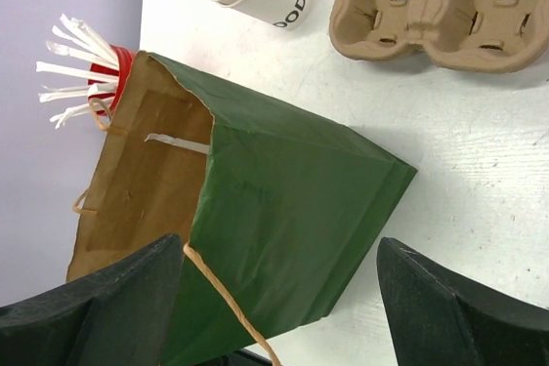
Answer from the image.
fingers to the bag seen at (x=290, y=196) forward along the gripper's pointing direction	92 mm.
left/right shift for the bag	Right 7 mm.
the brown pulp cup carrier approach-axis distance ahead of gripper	276 mm.
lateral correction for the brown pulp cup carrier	Right 186 mm.
